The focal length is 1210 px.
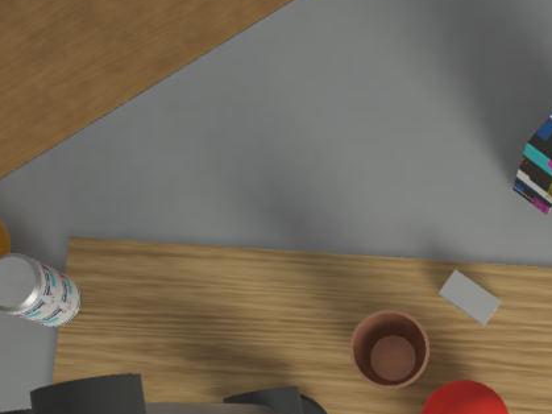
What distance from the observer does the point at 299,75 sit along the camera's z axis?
1.232 meters

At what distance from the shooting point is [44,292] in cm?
109.5

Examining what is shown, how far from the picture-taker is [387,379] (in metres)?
1.153

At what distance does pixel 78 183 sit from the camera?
48.74 inches

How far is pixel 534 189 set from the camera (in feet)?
3.670

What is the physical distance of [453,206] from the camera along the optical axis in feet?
3.889

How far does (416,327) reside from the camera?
106.8cm

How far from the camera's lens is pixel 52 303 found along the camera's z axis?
1126 millimetres
